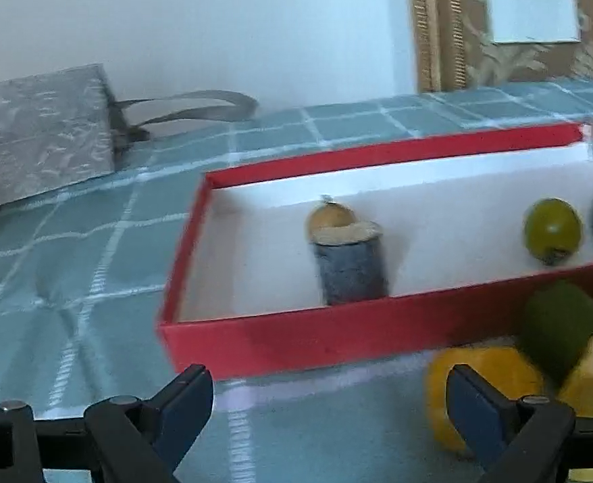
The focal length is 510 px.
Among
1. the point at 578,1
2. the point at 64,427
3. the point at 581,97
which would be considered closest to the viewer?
the point at 64,427

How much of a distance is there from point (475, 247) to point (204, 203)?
0.581ft

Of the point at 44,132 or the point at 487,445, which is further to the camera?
the point at 44,132

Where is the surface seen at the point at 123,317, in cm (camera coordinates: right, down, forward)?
(-9.8, 4.2, 27.3)

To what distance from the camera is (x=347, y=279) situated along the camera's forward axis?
0.239m

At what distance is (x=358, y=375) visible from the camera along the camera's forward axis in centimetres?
21.0

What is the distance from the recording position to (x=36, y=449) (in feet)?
0.249

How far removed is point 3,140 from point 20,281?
0.213 metres

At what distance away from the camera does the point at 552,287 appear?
0.192 meters

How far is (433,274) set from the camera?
0.264 metres

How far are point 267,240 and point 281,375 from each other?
12.4cm

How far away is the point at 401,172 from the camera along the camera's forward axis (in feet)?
1.207

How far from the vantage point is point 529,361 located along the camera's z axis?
0.192 meters

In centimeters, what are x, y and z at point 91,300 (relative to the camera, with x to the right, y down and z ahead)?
(-12.7, 3.5, 29.4)

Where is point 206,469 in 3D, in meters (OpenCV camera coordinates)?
(-0.035, 0.085, 0.175)

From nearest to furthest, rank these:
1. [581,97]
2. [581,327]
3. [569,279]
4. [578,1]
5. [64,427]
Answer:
[64,427] → [581,327] → [569,279] → [581,97] → [578,1]

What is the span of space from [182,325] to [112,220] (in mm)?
228

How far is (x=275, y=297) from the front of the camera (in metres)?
0.269

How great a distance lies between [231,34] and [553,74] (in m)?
0.532

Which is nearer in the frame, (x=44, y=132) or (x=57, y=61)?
(x=44, y=132)

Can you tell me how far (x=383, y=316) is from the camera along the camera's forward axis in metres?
0.201

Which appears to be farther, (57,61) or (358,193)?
(57,61)

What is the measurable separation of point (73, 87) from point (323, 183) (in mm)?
285
